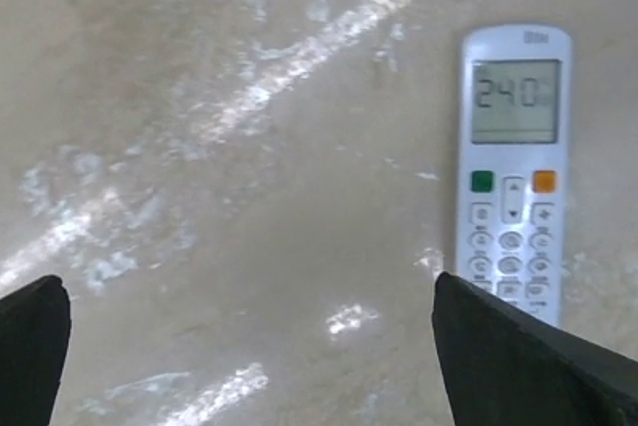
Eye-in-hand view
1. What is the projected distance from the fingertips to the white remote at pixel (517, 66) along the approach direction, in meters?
0.141 m
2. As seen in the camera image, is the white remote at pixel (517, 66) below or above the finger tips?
above
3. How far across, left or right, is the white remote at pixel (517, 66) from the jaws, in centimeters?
right by 11.5 cm
